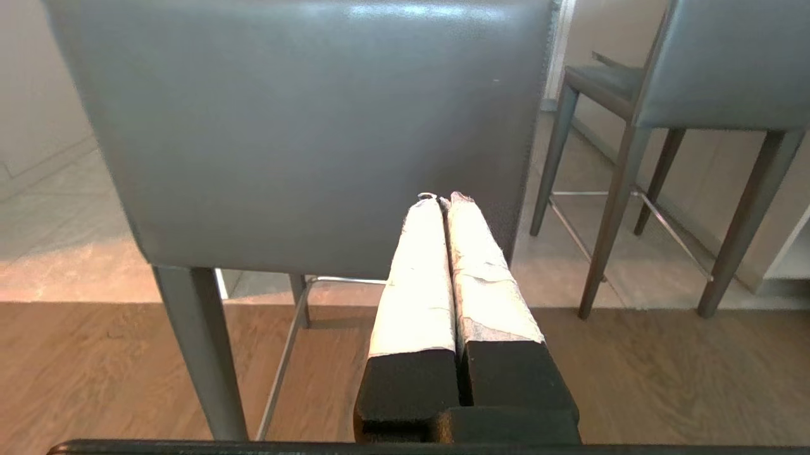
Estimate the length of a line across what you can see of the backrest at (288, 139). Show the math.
Actual size ≈ 35.9 cm
Endpoints: (98, 139), (531, 139)
Size in the image = 531 - 98 = 433 px
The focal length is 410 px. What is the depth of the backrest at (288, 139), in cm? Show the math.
Depth = focal length * actual size / size in the image = 410 * 35.9 / 433 = 34.0 cm
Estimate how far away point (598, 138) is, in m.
2.142
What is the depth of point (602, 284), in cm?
126.0
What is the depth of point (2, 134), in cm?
153.8
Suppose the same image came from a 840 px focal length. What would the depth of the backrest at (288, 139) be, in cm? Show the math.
Depth = focal length * actual size / size in the image = 840 * 35.9 / 433 = 69.6 cm
